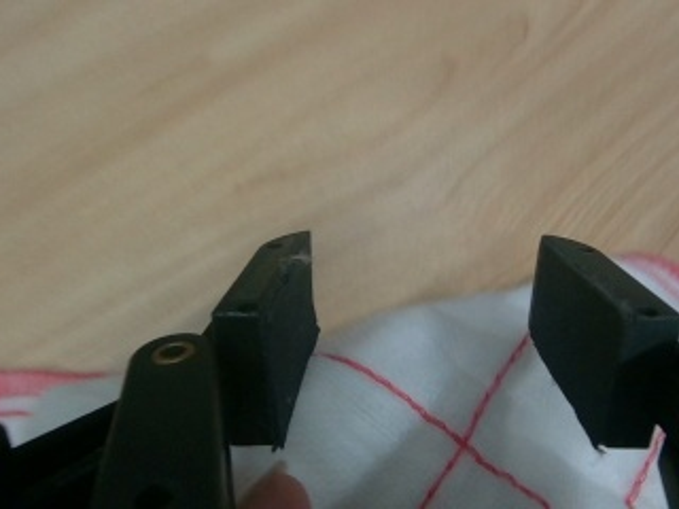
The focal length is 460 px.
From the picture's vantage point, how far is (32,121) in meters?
0.172

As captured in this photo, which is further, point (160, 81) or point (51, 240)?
point (160, 81)

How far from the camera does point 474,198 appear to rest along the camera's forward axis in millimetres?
153

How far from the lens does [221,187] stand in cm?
15.8

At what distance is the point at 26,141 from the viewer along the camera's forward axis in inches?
6.66

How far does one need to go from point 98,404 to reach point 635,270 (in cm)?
16.4

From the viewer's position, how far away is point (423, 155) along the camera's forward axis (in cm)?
16.0

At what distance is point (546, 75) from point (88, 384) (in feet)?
0.620

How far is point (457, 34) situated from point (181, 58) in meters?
0.110

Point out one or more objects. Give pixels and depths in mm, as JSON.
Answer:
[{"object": "pale wooden worktop", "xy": [378, 117], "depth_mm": 168}]

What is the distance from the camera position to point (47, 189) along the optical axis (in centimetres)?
16.0

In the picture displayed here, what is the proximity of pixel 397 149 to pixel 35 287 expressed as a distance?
122 mm

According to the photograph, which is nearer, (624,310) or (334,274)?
(624,310)

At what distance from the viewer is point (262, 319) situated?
0.075 meters

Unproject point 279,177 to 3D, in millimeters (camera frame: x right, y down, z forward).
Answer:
(-20, -26, 159)

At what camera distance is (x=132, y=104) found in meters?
0.174

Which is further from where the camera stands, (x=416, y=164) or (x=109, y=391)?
(x=416, y=164)

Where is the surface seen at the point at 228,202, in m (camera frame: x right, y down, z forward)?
(-0.036, -0.017, 0.156)
